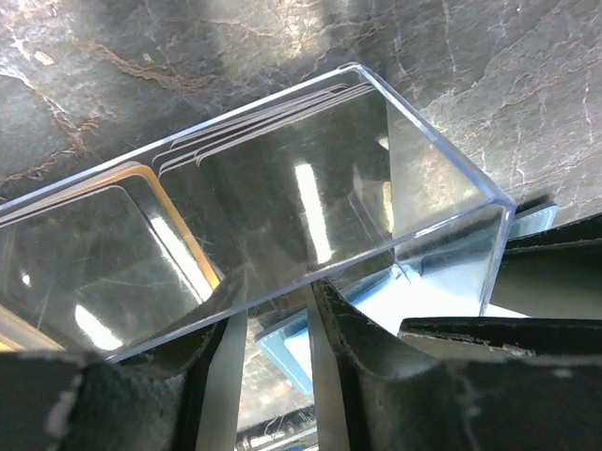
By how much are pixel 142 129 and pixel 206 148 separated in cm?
1.8

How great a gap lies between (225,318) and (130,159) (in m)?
0.057

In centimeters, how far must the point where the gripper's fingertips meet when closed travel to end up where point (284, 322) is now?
5.6

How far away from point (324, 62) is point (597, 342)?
0.095 metres

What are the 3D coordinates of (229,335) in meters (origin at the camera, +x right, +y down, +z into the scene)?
(-0.016, 0.025, 0.090)

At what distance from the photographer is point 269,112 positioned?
11.8 cm

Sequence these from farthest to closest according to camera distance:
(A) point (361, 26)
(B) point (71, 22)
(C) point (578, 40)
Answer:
1. (C) point (578, 40)
2. (A) point (361, 26)
3. (B) point (71, 22)

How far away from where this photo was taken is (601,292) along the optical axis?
0.117m

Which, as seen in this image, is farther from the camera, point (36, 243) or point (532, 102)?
point (532, 102)

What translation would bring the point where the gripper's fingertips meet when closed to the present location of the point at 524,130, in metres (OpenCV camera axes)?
(0.095, -0.056, 0.011)

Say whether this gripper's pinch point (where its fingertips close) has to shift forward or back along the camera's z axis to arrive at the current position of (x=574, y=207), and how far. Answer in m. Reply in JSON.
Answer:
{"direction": "forward", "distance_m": 0.065}

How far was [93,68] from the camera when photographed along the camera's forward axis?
9.7 centimetres

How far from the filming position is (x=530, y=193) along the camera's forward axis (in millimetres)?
194

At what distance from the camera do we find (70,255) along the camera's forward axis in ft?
0.396

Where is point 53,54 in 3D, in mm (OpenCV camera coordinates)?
(-58, -40, 92)

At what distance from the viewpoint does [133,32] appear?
3.72 inches

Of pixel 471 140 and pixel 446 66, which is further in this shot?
pixel 471 140

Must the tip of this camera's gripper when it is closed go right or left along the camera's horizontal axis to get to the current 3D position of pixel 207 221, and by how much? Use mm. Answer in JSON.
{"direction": "left", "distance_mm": 19}

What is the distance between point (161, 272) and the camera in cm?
12.3

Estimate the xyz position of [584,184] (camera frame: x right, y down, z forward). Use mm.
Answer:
(137, -20, 202)

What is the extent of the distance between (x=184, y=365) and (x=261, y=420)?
0.283 m

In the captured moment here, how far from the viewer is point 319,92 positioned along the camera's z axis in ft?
0.387

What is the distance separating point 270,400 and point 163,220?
21.4 cm

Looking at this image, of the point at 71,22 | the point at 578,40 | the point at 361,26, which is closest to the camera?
the point at 71,22

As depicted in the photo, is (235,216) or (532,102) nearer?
(235,216)

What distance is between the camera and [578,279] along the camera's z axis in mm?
117

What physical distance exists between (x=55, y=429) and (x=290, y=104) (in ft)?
0.339
